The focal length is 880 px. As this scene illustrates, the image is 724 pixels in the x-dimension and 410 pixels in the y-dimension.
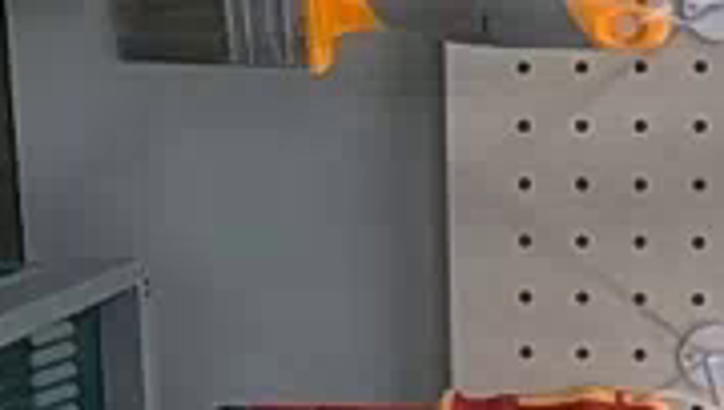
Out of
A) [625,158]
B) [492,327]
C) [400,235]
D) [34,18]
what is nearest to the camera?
[625,158]

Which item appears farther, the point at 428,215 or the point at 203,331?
the point at 203,331

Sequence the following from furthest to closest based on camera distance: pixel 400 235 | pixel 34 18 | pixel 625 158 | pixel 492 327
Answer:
pixel 34 18 → pixel 400 235 → pixel 492 327 → pixel 625 158

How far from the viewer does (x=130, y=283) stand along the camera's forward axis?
44.3cm

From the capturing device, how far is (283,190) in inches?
19.79

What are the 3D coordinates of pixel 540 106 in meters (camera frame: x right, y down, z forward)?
(0.088, -0.048, 0.421)

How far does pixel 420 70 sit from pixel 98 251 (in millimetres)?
215

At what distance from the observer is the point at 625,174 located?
0.41 m

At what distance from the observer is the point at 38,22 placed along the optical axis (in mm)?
523

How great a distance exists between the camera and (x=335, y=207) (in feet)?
1.63

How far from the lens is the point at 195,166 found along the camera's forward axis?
515mm

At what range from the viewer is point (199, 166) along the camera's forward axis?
51.4 cm

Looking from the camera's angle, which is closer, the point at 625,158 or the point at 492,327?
the point at 625,158

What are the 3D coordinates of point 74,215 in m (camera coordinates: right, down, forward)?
(-0.157, 0.004, 0.541)

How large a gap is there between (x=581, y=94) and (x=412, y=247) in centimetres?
13.1

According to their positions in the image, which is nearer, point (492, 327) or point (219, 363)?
point (492, 327)

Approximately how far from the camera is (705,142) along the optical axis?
15.76 inches

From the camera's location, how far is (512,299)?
1.451 feet

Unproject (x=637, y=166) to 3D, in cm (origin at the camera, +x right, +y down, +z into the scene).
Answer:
(13.4, -1.8, 41.2)

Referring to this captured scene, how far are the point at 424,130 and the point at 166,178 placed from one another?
5.87 inches

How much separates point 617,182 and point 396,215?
0.13 m

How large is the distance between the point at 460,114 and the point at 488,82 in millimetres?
22

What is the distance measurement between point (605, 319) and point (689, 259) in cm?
5.2
